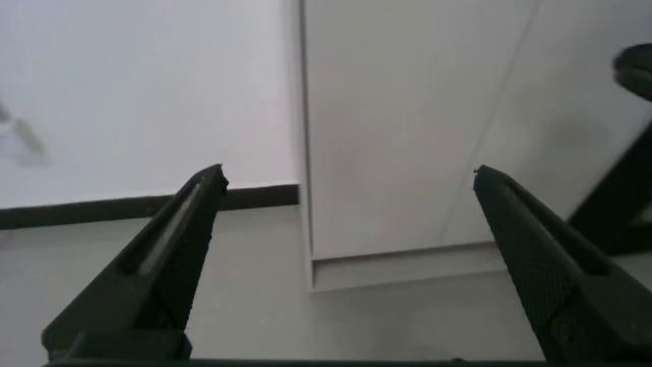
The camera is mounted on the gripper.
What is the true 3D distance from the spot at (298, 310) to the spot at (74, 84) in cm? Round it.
57
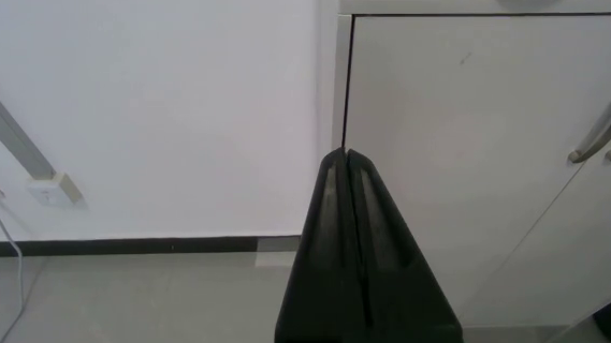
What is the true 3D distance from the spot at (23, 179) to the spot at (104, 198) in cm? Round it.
14
